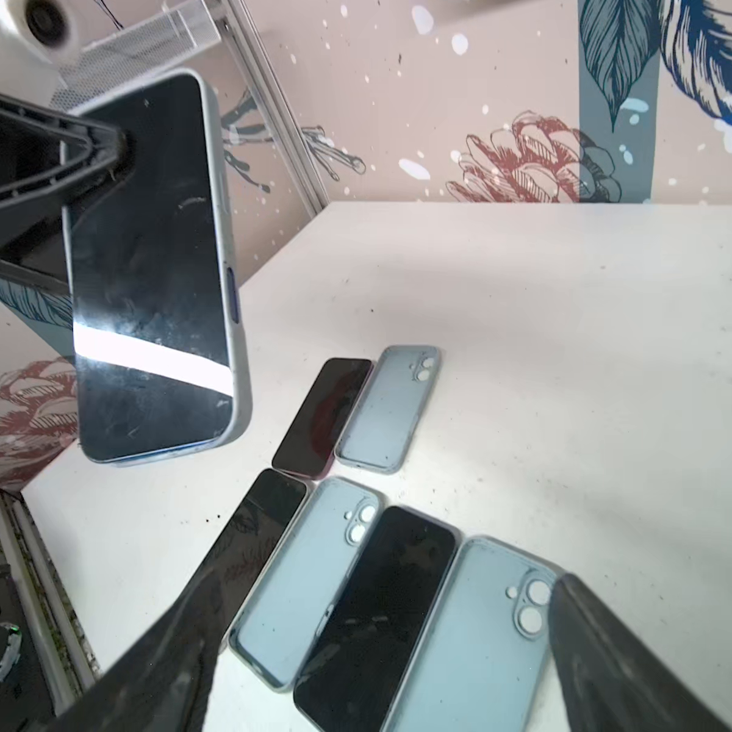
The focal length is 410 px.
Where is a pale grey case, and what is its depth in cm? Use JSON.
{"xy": [379, 433], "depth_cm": 42.4}
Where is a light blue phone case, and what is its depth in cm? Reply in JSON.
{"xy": [472, 677], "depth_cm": 26.6}
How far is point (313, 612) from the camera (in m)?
0.324
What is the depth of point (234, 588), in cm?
35.7
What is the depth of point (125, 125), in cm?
17.7
